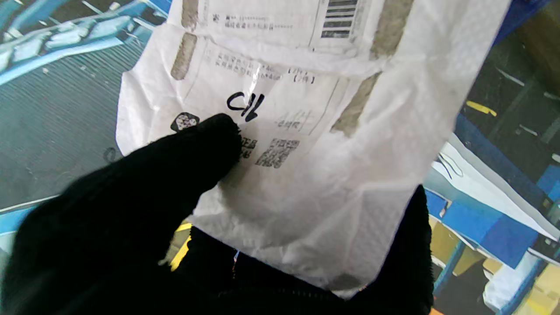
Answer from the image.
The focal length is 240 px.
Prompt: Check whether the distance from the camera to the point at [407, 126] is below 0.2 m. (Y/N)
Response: Y

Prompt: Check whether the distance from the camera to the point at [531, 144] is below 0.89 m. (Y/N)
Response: Y

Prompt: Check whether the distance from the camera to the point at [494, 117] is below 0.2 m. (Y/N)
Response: N

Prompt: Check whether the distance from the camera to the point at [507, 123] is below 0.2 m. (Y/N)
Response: N

